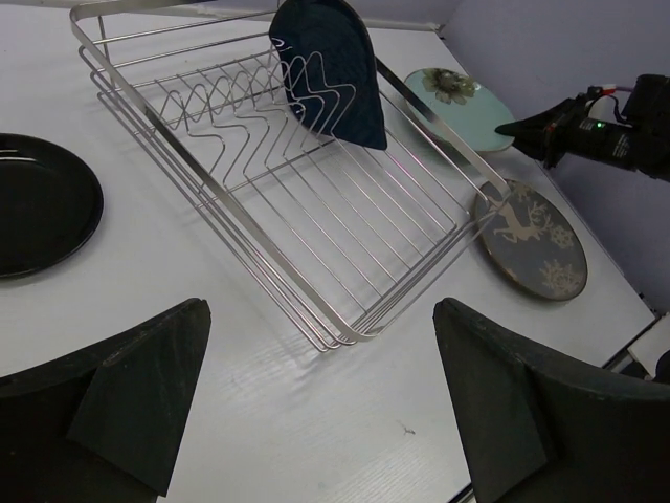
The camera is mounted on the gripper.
The range from the camera to the surface at (x=110, y=238) is 38.7 cm.
The surface at (x=577, y=38) appears at a camera distance of 72.7 cm.
The surface at (x=357, y=214) lies at roughly 52.6 cm from the camera.
A straight line from the surface at (x=64, y=254) to the surface at (x=337, y=139) would be 36.6 cm long.
